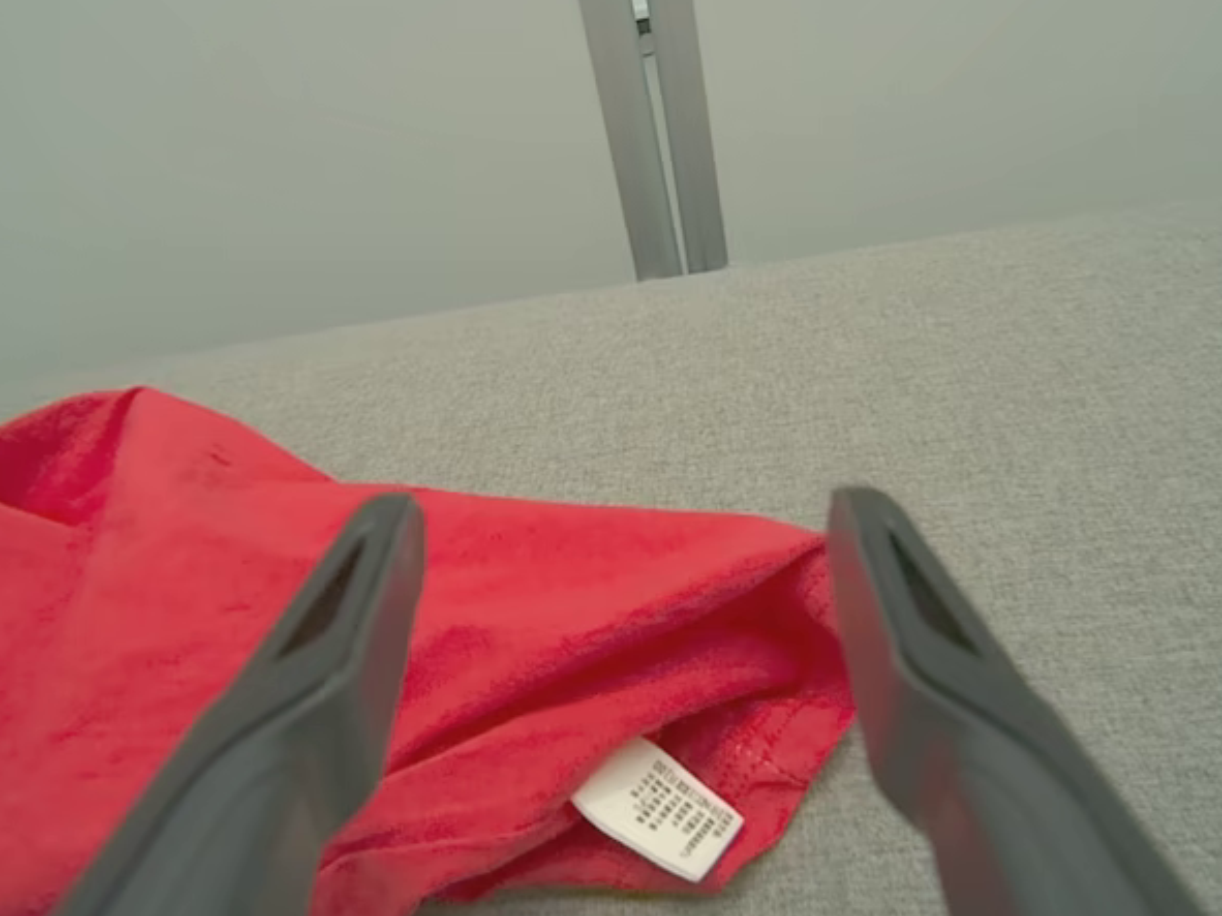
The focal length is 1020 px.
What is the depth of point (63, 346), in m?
0.90
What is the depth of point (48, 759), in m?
0.23
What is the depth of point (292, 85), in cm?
75.6
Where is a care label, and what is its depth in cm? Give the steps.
Position in the image: (639, 797)
Edges: (603, 767), (717, 859)
Span in the image = √((717 − 603)² + (859 − 767)²) = 146 px
Physical span ≈ 3.0 cm
Depth = focal length × physical span / span in the image = 1020 × 3.0 / 146 = 21.0 cm
